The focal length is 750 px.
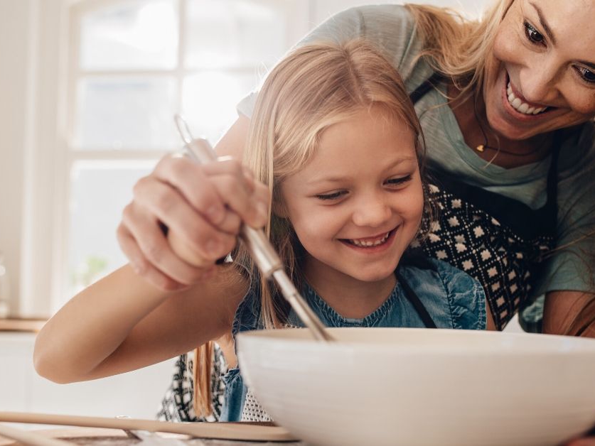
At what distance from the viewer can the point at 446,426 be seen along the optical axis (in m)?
0.42

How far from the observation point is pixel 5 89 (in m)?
2.88

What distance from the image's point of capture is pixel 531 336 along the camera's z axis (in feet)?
1.94

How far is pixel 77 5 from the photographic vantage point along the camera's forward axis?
296 centimetres

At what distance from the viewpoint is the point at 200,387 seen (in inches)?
42.3

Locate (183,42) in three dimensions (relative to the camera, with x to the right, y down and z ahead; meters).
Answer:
(-0.44, -0.70, 2.91)

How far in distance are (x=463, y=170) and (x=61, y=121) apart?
218 cm

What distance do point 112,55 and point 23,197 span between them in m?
0.65

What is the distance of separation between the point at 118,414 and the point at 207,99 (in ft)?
4.07

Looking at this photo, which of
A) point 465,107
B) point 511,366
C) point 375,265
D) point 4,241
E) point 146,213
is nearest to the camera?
point 511,366

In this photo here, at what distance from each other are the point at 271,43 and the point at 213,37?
0.75 feet

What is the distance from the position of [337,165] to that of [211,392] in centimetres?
42

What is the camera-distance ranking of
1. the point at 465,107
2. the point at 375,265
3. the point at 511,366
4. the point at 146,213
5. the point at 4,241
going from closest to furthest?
the point at 511,366 → the point at 146,213 → the point at 375,265 → the point at 465,107 → the point at 4,241

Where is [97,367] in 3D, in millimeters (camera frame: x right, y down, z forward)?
(-217, 156, 816)

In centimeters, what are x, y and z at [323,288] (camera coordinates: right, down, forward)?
(4, 9, 101)

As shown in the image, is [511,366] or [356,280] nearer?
[511,366]

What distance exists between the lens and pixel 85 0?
294 cm

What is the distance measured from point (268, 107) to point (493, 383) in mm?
648

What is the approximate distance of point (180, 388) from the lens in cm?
117

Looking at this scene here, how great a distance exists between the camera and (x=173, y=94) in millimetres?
2925

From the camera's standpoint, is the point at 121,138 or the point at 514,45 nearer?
the point at 514,45

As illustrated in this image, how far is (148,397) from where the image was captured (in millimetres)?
2313

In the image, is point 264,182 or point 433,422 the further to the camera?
point 264,182
